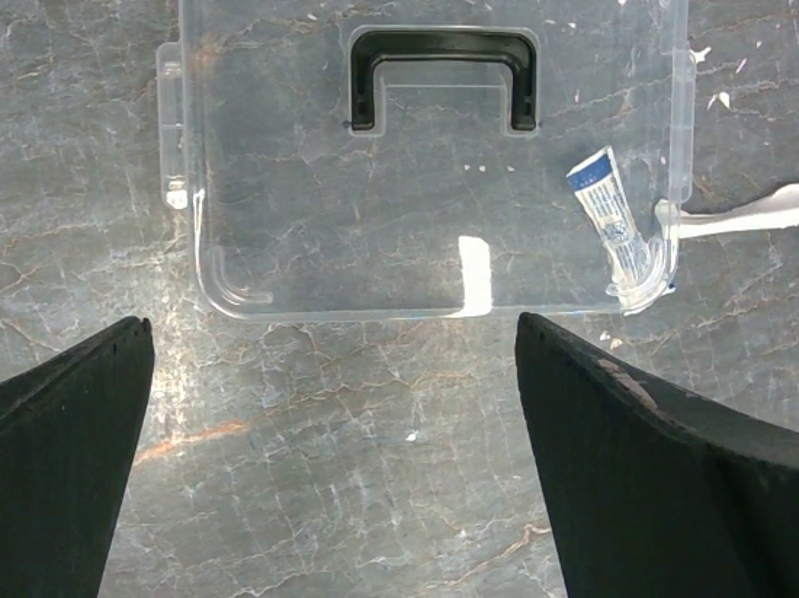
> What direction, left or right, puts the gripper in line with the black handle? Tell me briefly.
Easy: right.
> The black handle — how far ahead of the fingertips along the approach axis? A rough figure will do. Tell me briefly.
About 15 cm.
